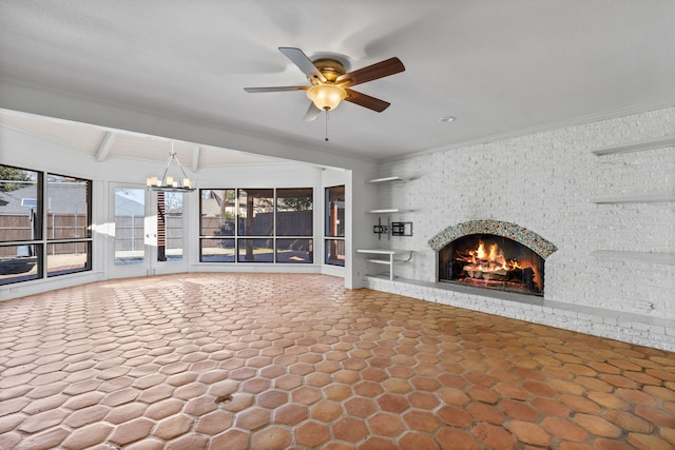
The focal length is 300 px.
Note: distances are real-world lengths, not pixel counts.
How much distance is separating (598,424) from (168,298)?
17.7 feet

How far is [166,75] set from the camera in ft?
8.78

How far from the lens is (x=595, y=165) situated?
12.1ft

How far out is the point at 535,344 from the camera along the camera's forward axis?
3.14 metres

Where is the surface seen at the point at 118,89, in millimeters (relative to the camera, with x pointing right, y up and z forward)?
(-2130, 1324, 2920)

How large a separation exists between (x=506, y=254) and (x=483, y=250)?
359mm

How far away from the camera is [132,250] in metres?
6.93

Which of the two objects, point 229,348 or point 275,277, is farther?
point 275,277

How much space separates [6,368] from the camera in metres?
2.60

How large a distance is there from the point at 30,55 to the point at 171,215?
5529 millimetres

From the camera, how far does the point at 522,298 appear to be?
4.13 metres

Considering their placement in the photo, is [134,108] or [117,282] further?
[117,282]

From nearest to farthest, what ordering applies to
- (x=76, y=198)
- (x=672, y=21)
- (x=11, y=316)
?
(x=672, y=21) < (x=11, y=316) < (x=76, y=198)

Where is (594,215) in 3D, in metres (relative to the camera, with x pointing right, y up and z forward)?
(3.15, 0.12, 3.69)

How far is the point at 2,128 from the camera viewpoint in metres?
4.72

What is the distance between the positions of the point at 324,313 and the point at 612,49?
3895mm

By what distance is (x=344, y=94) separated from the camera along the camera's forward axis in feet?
8.02

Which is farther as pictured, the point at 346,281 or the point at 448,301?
the point at 346,281

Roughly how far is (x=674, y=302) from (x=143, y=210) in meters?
9.15

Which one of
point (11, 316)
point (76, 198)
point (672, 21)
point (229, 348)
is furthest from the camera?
point (76, 198)

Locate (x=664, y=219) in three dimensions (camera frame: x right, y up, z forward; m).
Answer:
(3.56, 0.06, 3.26)

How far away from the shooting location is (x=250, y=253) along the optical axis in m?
7.86

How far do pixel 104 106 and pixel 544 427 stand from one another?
15.4 ft
